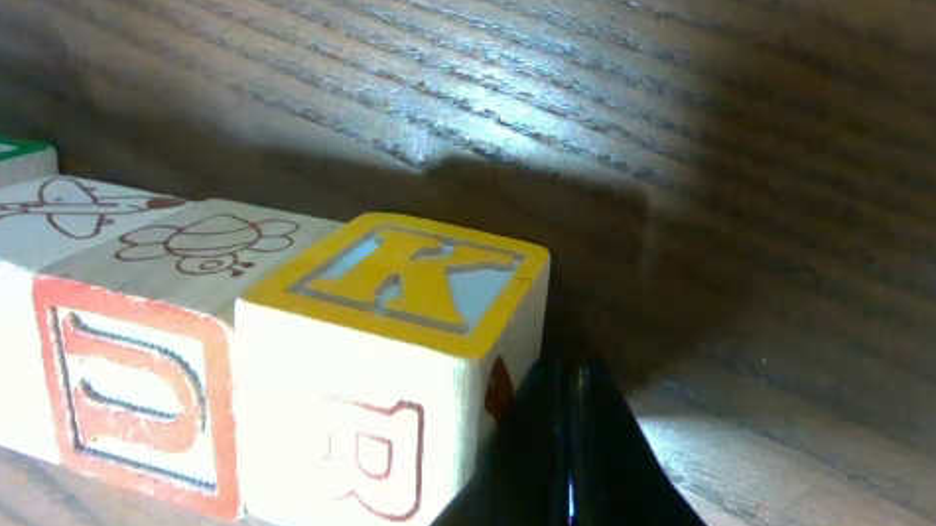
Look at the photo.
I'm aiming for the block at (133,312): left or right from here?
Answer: Left.
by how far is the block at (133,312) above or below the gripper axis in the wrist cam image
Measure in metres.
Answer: Up: 0.023 meters.
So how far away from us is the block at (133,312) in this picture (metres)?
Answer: 0.078 meters.
